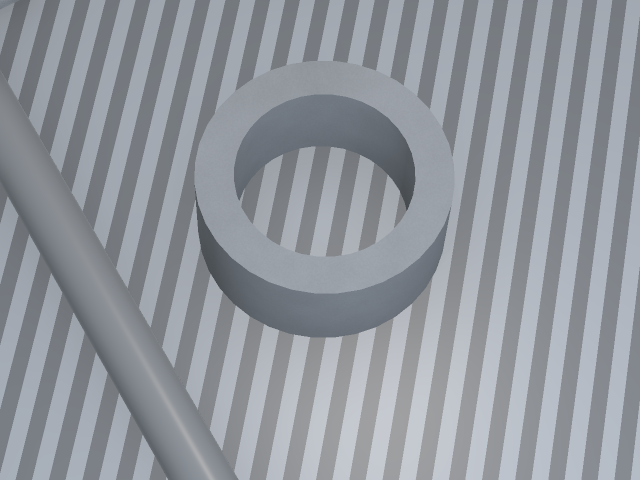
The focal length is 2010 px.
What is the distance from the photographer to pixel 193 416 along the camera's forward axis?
82.2 centimetres

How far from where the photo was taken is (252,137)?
86.0cm

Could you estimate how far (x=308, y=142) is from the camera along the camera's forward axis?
896 mm

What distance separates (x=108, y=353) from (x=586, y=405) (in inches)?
7.98

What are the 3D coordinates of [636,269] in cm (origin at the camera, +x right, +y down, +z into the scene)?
(13.8, 1.3, 87.9)

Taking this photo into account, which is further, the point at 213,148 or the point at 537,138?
the point at 537,138

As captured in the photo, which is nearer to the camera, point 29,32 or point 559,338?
point 559,338

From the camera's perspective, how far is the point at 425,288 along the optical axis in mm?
873

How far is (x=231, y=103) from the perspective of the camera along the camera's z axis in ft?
2.802

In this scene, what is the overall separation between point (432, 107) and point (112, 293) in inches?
6.87

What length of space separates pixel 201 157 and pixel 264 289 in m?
0.063

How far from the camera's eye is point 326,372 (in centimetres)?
85.5

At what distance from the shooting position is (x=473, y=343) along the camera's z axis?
863mm

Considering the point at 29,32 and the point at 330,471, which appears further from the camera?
the point at 29,32

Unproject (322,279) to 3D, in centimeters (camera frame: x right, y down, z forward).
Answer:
(0.1, 1.6, 82.1)

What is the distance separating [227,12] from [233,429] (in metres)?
0.203

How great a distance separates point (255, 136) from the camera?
0.862m

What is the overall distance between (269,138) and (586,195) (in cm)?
14.3

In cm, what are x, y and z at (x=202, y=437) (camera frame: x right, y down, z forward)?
(-4.8, 8.0, 81.7)

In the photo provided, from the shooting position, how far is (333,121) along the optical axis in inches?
34.60

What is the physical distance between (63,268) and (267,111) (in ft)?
0.357
